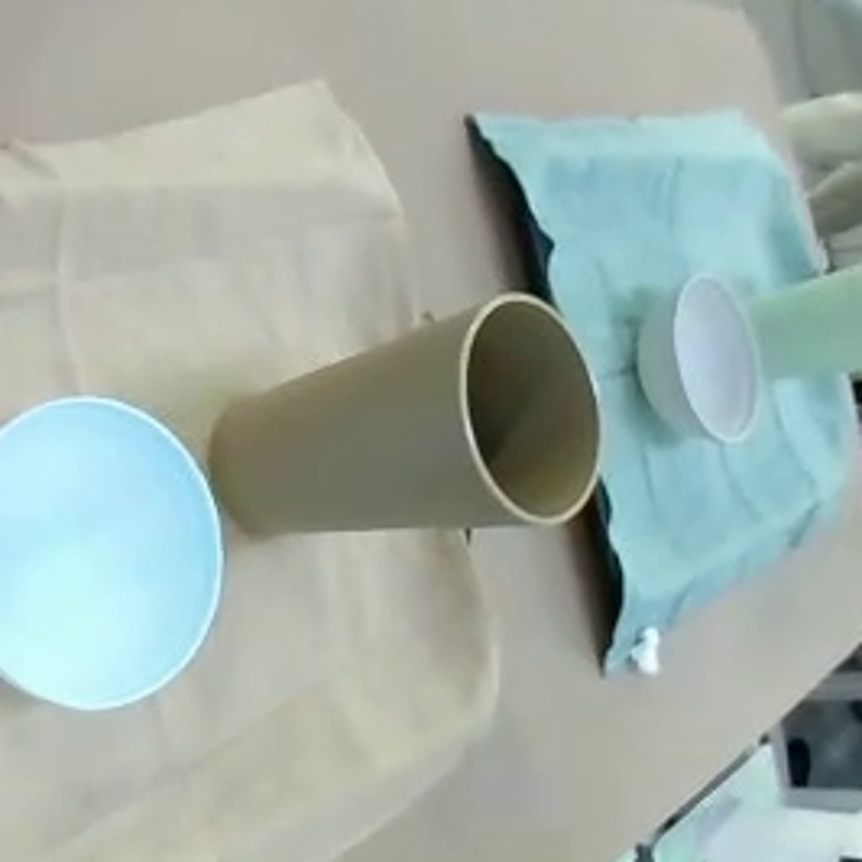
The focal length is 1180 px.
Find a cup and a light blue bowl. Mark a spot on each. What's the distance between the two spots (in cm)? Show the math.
Cup: pixel (461, 422), depth ≈ 40.4 cm
Light blue bowl: pixel (79, 559), depth ≈ 42.8 cm
Offset in the image plane ≈ 14.6 cm
Depth offset = 42.8 - 40.4 = 2.4 cm
Straight-line distance = sqrt(offset in the image plane^2 + depth offset^2) = sqrt(14.6^2 + 2.4^2) = 14.8 cm
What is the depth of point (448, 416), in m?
0.407
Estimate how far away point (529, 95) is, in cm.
73.7
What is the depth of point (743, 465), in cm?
85.8
